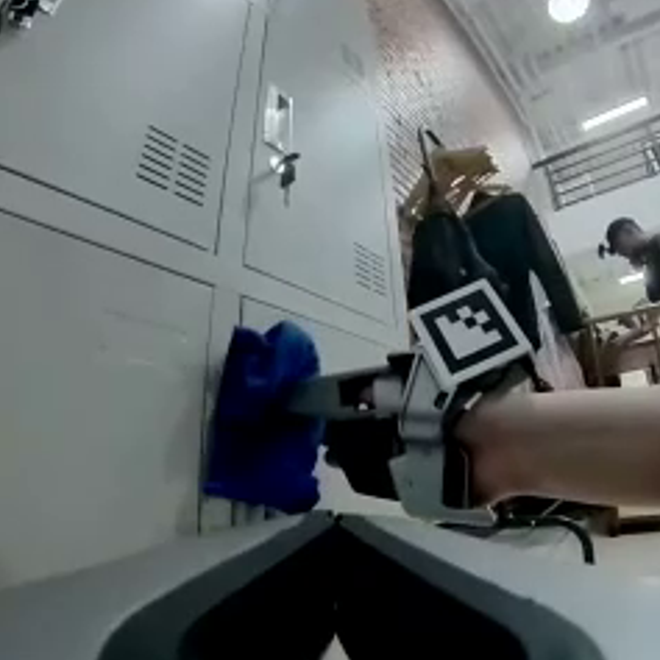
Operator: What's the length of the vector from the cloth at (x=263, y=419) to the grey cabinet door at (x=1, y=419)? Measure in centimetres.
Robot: 18 centimetres.
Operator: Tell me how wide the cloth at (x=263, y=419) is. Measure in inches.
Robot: 3 inches.
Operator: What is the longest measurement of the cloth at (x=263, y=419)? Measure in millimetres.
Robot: 141 millimetres.
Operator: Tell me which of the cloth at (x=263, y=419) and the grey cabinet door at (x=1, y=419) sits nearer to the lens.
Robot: The grey cabinet door.
